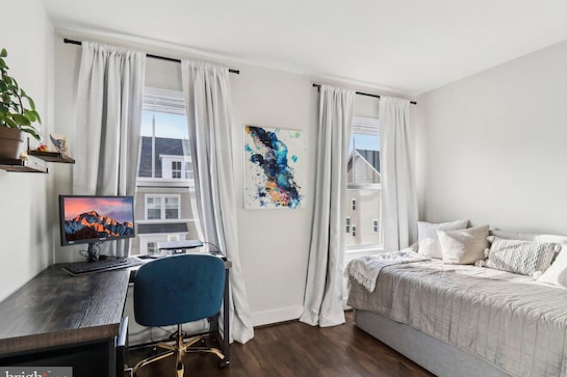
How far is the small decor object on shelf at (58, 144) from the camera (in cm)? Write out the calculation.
Opposite edges: (60, 134), (60, 153)
Physical size ~ 12.3 cm
Size in the image = 153 - 134 = 19 px
Focal length ~ 360 px
Distance from the camera = focal length * physical size / size in the image = 360 * 12.3 / 19 = 233.1 cm
